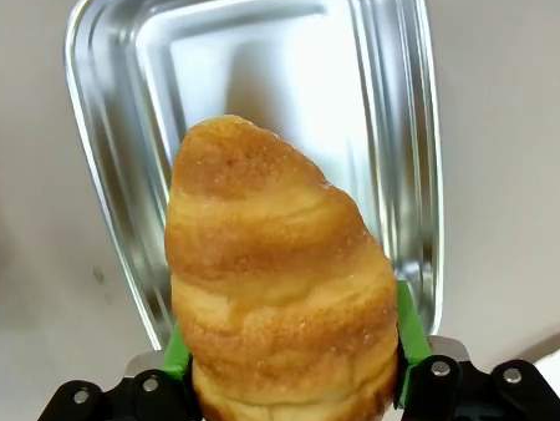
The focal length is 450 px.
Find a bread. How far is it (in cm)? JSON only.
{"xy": [284, 284], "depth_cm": 9.5}
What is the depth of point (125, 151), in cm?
18.2
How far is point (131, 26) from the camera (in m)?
0.179
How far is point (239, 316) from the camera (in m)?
0.095
